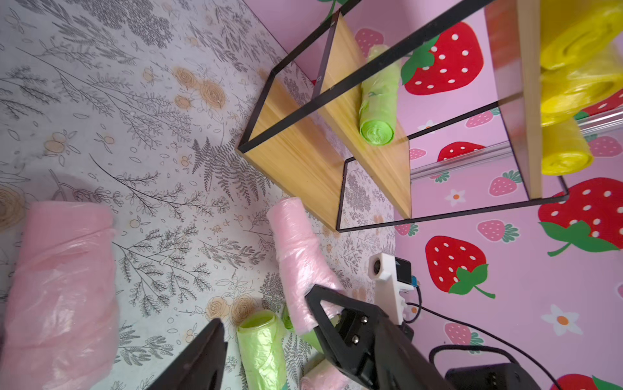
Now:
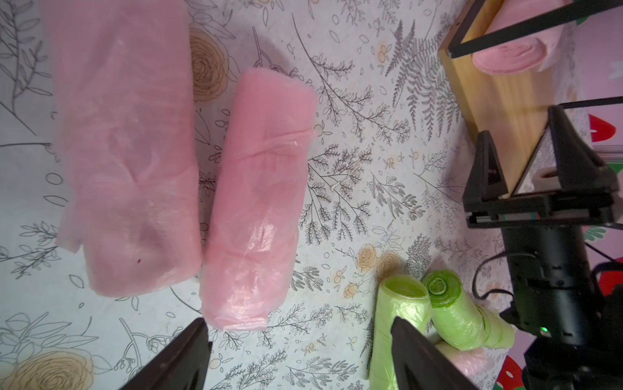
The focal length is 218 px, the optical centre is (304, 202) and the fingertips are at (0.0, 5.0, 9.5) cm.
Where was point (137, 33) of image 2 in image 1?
out of view
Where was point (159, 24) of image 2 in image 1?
out of view
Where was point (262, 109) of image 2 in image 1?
[48, 228]
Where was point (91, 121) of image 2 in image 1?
out of view
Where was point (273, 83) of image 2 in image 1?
[57, 209]
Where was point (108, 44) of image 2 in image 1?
out of view
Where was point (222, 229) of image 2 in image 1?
[11, 330]
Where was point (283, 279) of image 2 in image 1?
[100, 354]
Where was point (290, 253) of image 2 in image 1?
[103, 328]
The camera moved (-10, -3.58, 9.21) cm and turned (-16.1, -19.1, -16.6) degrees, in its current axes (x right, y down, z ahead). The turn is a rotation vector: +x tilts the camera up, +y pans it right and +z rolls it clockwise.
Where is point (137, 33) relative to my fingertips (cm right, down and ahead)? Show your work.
In image 1: out of view, so can't triangulate
Depth by eye ≈ 8.9 cm
Right of the camera ≈ -6.8 cm
Down from the camera ≈ -6.5 cm
From the fingertips = (right, down, depth) - fingertips = (-6.8, -6.5, 8.9) - (0.0, 5.0, 9.5) = (-6.8, -11.5, -0.6) cm
Between the fingers? no
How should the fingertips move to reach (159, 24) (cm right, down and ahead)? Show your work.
In image 1: out of view, so can't triangulate
Depth by eye ≈ 9.4 cm
Right of the camera ≈ -6.2 cm
Down from the camera ≈ -7.2 cm
From the fingertips = (right, down, depth) - fingertips = (-6.2, -7.2, 9.4) - (0.0, 5.0, 9.5) = (-6.2, -12.2, -0.1) cm
Between the fingers? no
